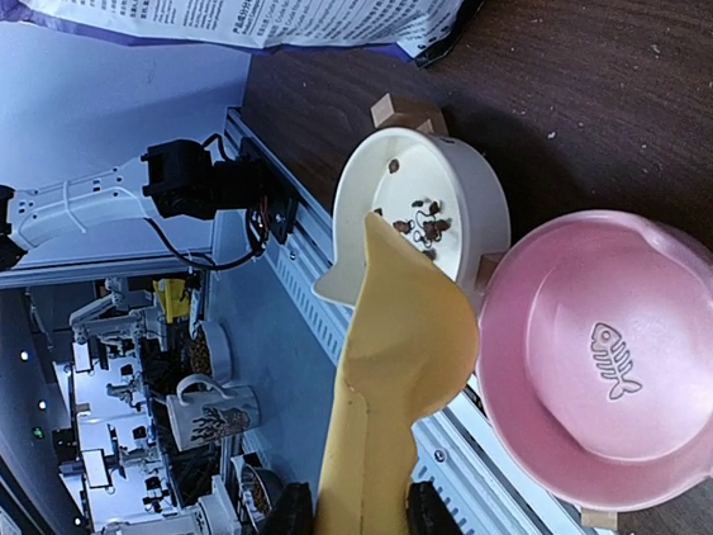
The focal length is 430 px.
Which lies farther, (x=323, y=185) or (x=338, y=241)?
(x=323, y=185)

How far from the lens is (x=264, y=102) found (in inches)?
21.45

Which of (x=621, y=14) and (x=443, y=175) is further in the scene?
(x=443, y=175)

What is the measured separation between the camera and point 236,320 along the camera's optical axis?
2.322ft

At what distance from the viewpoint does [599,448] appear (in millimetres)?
172

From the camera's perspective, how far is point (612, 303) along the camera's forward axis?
0.549 feet

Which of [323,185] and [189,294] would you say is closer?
[323,185]

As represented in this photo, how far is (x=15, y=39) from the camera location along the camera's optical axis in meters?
0.424

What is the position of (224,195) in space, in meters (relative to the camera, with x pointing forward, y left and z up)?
(0.496, 0.158, 0.086)

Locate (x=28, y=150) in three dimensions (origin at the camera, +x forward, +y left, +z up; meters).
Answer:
(0.532, 0.525, 0.189)

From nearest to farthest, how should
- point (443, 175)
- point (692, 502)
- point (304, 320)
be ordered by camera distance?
point (692, 502) → point (443, 175) → point (304, 320)

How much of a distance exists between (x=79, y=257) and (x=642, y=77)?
81.3 cm

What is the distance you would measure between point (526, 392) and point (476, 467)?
0.347 ft

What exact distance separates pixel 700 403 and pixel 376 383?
0.138m

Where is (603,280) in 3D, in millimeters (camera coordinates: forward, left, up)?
(170, -110, -6)

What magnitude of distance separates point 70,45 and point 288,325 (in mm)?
524

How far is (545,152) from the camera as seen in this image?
216mm

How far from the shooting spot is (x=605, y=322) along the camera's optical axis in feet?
0.559

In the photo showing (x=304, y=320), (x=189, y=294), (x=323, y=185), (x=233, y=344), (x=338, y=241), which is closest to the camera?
(x=338, y=241)

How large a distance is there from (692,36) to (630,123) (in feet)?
0.182

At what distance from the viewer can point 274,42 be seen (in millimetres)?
204

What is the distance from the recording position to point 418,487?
85mm

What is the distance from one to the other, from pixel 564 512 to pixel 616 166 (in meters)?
0.201
